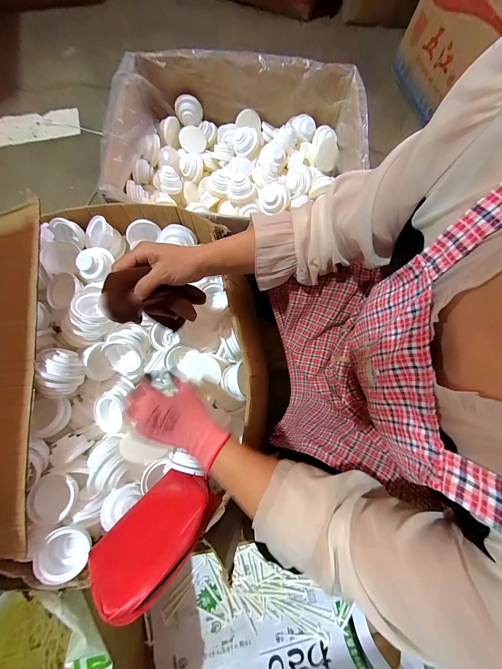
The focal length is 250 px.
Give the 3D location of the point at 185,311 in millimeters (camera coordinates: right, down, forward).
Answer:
(-99, -34, 377)

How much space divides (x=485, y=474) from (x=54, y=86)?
1.600 m

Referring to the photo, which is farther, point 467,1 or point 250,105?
point 467,1

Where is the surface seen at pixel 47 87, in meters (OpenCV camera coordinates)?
(-0.788, -0.958, 0.965)

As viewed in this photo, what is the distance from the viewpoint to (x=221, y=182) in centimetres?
69.6

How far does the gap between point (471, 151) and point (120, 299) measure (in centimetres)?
36.4

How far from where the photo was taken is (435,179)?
212 mm

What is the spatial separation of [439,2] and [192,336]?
1543mm

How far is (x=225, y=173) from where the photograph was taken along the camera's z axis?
69.9cm

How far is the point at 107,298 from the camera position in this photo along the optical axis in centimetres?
30.5

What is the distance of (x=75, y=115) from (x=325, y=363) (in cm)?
125.5

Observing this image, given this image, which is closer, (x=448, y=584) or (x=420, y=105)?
(x=448, y=584)

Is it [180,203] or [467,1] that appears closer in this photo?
[180,203]

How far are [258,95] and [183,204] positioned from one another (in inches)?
14.04

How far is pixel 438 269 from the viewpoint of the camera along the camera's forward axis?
20.6 centimetres

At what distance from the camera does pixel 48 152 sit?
0.919 meters

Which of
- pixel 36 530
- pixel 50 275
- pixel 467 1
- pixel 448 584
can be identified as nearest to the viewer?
pixel 448 584

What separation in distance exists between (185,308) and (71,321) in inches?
9.31

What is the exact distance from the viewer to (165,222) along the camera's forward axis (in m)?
0.554

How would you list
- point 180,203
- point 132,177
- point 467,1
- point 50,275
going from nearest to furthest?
point 50,275 → point 132,177 → point 180,203 → point 467,1

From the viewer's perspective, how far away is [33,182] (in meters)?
0.928

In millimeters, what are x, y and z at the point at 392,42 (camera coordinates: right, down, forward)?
(645, -1332, 1134)

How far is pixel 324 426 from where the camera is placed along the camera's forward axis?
478 millimetres
